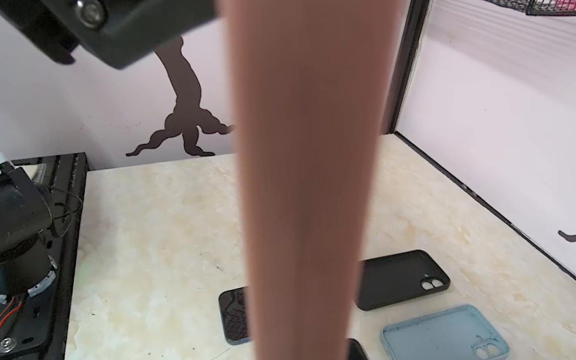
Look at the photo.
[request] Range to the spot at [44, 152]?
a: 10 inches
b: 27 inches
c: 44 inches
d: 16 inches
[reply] b
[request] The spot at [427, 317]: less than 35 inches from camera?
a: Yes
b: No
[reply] a
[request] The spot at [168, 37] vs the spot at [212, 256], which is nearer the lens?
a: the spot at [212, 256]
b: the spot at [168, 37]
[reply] b
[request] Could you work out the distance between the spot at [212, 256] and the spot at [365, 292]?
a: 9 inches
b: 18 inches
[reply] a
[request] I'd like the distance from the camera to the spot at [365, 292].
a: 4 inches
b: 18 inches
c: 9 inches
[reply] b
